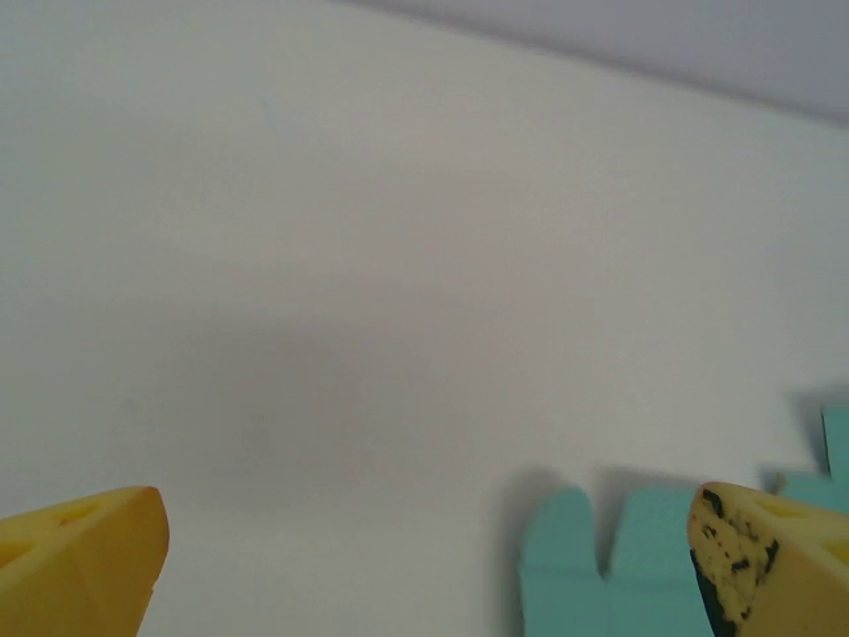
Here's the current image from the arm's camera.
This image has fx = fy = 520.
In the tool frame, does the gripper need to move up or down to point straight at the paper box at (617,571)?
Down.
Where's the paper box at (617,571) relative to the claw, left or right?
Right.
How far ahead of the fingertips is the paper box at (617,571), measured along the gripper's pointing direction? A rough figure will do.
About 0.08 metres.
